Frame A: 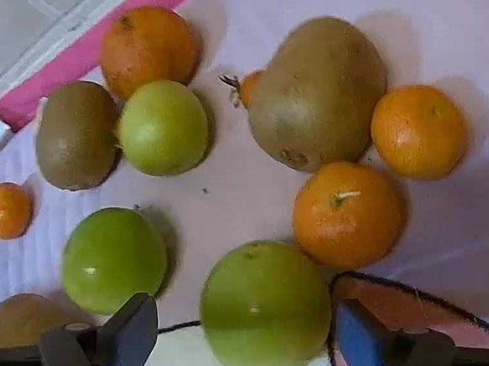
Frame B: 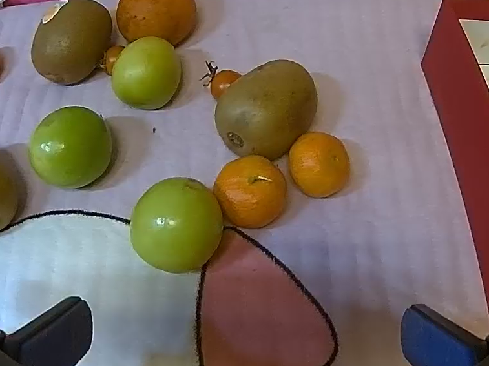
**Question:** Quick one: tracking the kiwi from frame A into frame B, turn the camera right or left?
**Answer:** left

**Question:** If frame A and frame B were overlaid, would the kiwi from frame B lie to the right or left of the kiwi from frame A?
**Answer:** left

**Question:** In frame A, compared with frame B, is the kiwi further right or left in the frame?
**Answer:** right

